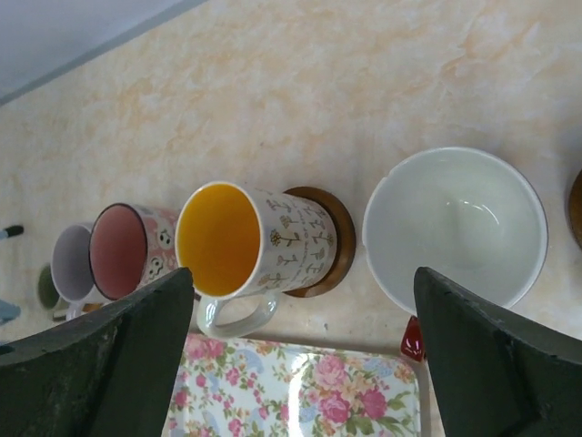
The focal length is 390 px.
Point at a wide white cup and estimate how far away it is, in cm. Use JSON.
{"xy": [456, 223], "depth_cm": 32.0}
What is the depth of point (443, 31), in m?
0.346
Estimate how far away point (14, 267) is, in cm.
69.5
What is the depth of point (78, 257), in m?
0.461
